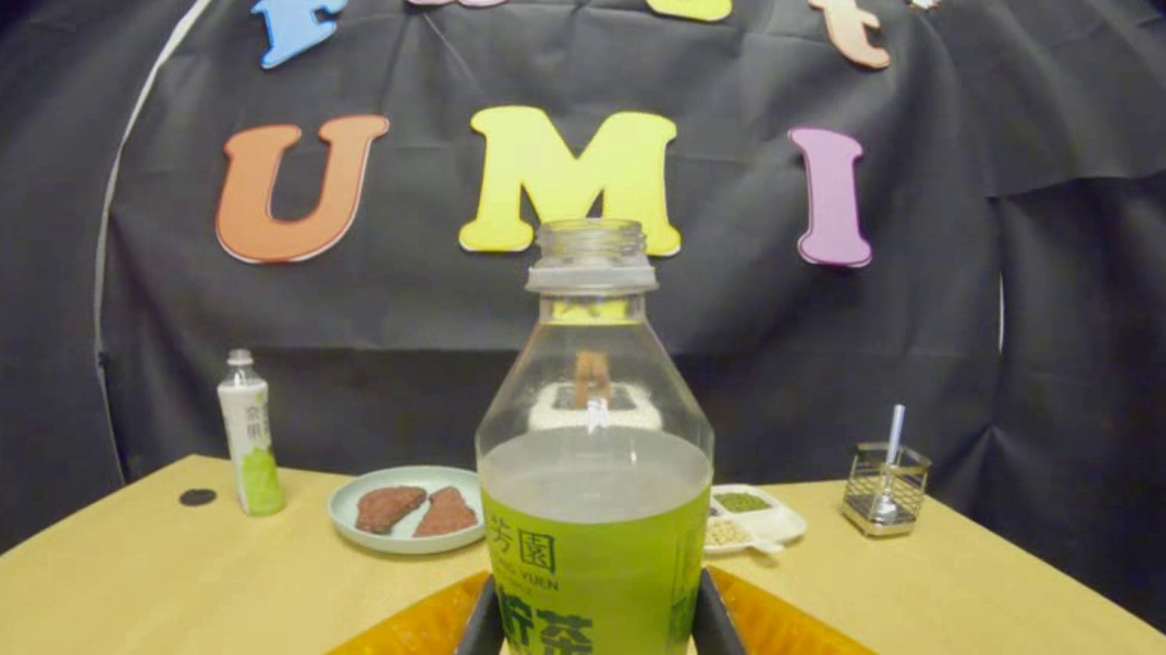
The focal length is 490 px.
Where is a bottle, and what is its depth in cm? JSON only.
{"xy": [592, 440], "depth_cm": 10.8}
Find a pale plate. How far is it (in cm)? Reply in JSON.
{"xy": [409, 476], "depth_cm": 61.7}
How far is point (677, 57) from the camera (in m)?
0.70
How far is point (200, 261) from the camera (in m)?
0.60
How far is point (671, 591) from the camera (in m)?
0.11
